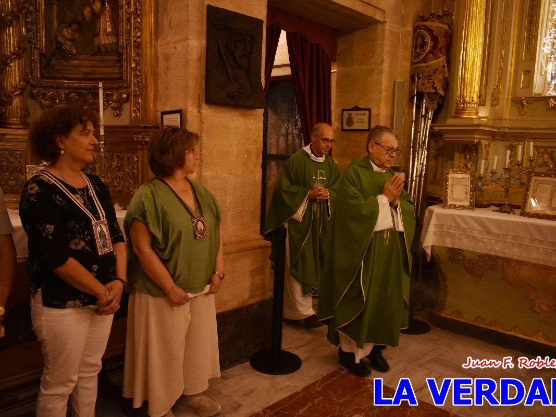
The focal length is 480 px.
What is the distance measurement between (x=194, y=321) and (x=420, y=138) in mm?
3858

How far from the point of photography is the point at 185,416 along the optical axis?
2.84 m

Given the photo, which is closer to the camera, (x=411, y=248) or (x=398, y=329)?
(x=398, y=329)

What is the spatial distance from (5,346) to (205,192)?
1.51 metres

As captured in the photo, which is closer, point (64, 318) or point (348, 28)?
point (64, 318)

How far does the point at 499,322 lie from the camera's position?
13.8 feet

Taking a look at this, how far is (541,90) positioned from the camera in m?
4.87

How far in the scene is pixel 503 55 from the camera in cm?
497

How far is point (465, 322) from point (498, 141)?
1969 millimetres

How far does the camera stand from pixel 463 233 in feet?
13.9

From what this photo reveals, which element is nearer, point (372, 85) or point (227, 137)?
point (227, 137)

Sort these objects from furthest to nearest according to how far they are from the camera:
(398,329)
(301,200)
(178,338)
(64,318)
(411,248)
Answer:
(411,248) → (301,200) → (398,329) → (178,338) → (64,318)

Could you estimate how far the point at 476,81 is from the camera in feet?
16.4

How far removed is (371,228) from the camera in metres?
3.37

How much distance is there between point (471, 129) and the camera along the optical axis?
478 cm

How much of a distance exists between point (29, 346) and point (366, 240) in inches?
88.9

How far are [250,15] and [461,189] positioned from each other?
250cm

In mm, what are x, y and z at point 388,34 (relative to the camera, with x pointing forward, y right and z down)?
(5462, 1258, -1978)

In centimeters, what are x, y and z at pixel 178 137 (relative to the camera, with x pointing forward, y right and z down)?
(248, -51, -37)

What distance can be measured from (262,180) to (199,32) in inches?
133

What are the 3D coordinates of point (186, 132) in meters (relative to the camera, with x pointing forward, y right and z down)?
(2.53, -0.48, -0.40)

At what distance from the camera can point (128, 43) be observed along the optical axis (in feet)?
11.4

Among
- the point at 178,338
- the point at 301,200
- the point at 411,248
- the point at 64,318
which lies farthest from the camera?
the point at 411,248
